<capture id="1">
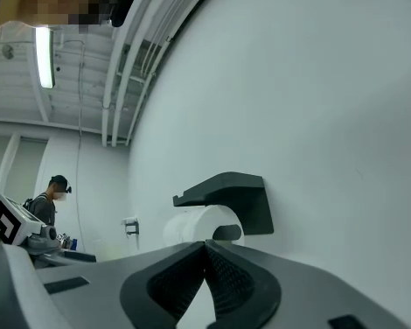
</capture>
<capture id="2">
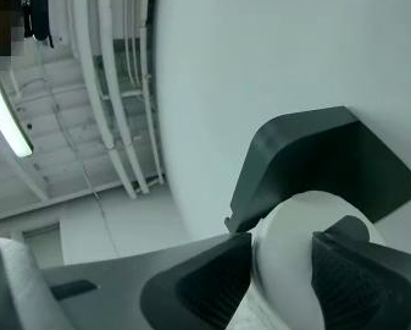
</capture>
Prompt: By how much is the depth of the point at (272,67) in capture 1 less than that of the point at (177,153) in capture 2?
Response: 0.864 meters.

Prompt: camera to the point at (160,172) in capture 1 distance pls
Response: 0.659 meters.

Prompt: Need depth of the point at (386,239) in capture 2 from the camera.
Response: 0.113 meters.

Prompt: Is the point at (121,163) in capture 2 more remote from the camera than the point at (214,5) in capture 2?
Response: Yes.

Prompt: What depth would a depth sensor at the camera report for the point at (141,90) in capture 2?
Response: 1.558 meters.

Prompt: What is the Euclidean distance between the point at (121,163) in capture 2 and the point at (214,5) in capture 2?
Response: 2.054 meters.

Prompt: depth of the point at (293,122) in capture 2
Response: 0.101 meters.

